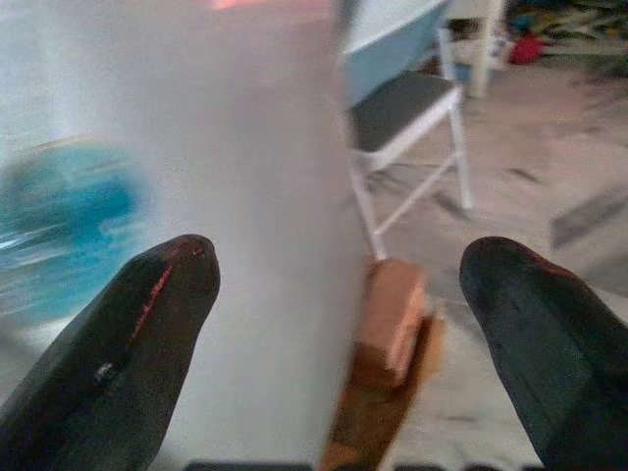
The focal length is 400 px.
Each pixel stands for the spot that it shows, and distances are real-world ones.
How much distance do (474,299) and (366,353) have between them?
2.052 feet

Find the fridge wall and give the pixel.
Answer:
(246, 197)

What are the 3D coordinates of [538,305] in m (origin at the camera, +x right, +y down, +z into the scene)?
(0.039, 0.012, 0.071)

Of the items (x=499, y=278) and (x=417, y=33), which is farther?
(x=417, y=33)

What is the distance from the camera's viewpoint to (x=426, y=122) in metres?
0.848

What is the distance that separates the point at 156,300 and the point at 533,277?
2.70 inches

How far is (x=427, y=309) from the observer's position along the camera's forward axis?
35.95 inches

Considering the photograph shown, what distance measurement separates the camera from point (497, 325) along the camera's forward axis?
0.087 metres

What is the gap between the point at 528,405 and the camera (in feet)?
0.250

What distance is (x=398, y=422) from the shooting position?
0.719 m

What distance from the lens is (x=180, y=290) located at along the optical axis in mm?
78

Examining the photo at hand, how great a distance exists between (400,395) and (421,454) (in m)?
0.105

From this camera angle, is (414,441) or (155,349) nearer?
(155,349)

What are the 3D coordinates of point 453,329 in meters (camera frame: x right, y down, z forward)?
(0.300, 0.204, 0.874)

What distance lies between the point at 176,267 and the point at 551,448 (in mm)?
76

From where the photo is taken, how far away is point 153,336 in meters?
0.067

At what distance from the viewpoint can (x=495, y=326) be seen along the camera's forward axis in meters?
0.088
